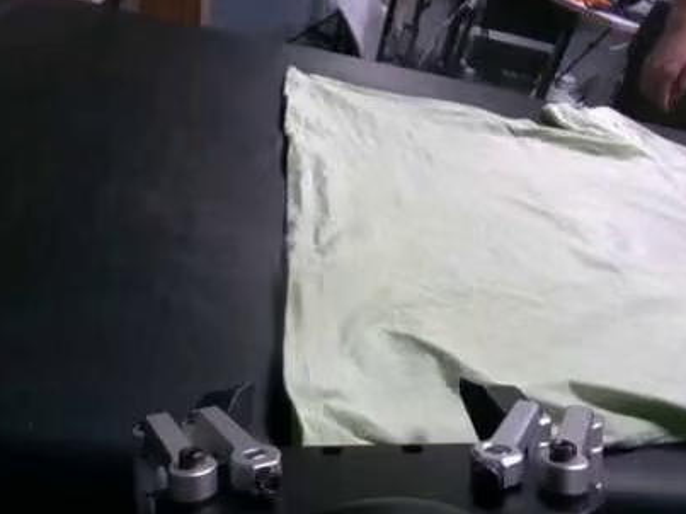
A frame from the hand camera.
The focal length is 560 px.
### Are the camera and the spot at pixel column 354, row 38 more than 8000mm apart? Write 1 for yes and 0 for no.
0

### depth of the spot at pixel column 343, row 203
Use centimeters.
About 39cm.

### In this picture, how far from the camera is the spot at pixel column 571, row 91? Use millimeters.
About 3006mm.

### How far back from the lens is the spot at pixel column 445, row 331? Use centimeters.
About 31cm.

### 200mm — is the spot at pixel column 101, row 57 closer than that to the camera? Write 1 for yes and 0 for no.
0

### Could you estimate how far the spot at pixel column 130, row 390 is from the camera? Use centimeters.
About 23cm.

